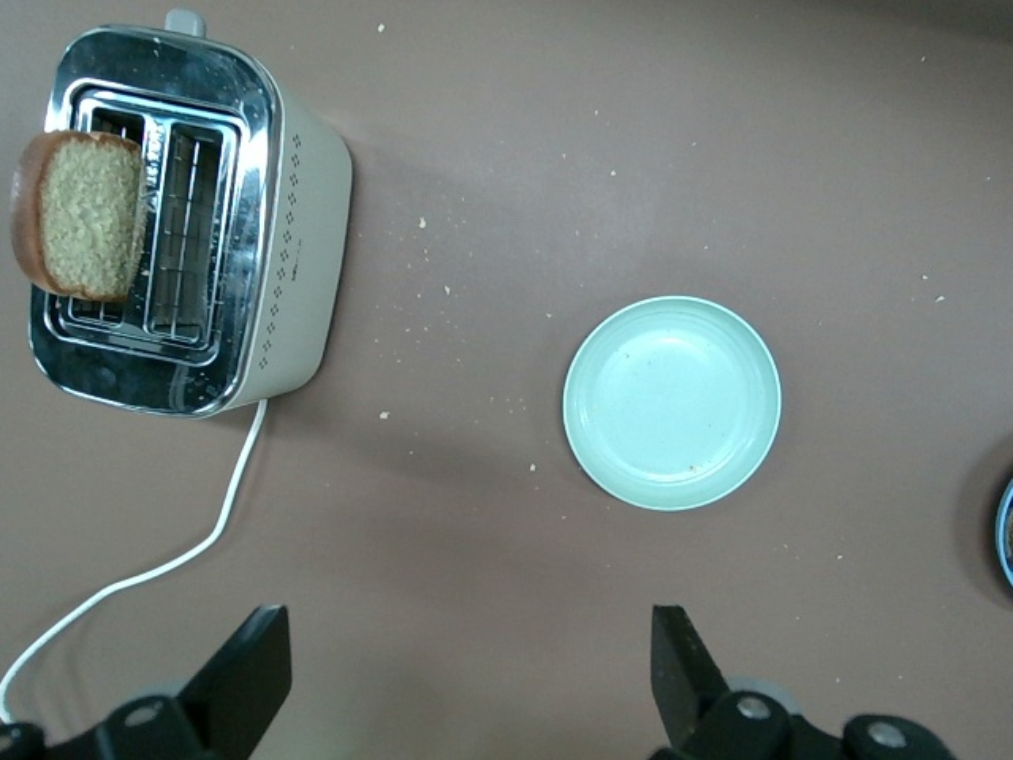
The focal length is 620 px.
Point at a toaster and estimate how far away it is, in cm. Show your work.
Position in the image: (293, 238)
Endpoints: (175, 416), (208, 42)
Size in pixels = √((208 − 175)² + (416 − 42)²) = 375 px
True size ≈ 24.2 cm
Depth = focal length × true size / size in pixels = 620 × 24.2 / 375 = 40.0 cm
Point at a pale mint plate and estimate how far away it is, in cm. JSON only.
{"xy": [673, 404], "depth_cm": 57.4}
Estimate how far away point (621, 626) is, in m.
0.608
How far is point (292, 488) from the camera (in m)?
0.603
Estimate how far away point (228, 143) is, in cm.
39.0
